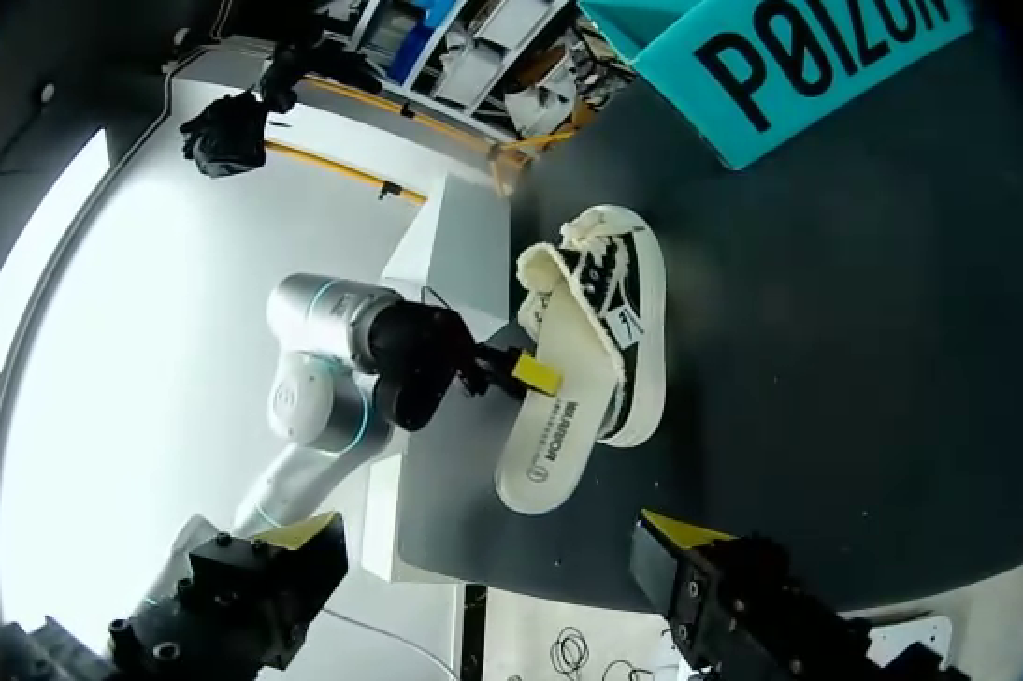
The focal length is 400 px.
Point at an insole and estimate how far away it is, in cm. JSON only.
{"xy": [547, 455], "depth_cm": 29.6}
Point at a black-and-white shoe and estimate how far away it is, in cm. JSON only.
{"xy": [608, 255], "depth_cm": 33.5}
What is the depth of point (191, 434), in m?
1.233
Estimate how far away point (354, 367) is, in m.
0.407
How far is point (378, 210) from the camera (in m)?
1.919
